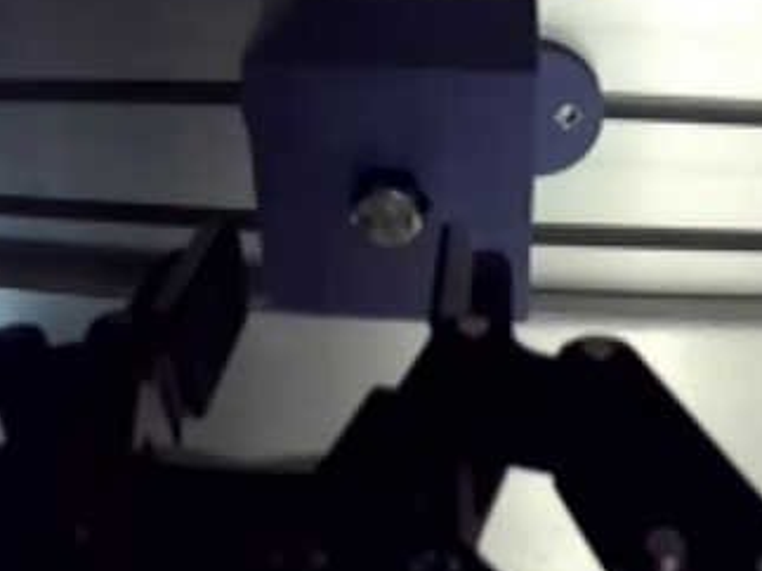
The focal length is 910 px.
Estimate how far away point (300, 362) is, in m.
0.34
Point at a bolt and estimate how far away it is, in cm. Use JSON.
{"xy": [390, 222], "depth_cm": 23.0}
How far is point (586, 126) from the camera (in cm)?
28.8
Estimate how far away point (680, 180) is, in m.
0.31
